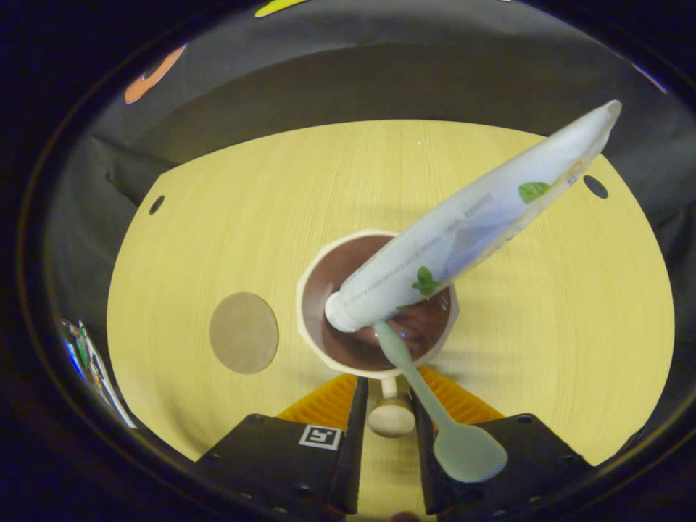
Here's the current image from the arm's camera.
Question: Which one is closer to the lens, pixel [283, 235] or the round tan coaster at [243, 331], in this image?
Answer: round tan coaster at [243, 331]

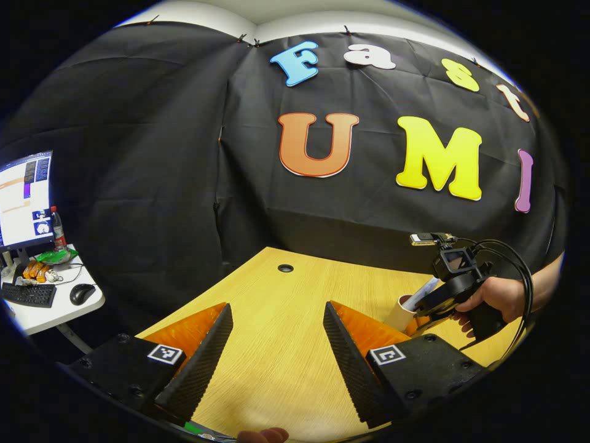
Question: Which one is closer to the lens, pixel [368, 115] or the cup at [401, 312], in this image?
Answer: cup at [401, 312]

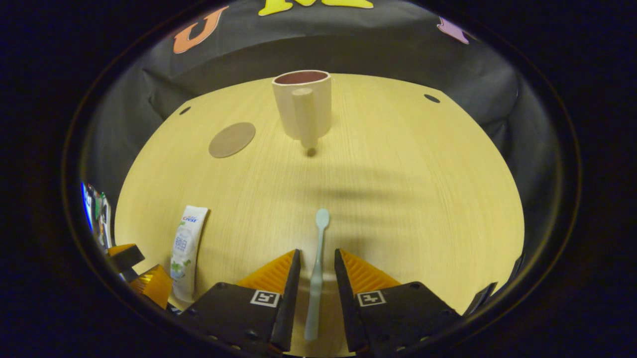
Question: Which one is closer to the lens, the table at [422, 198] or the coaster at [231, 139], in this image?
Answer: table

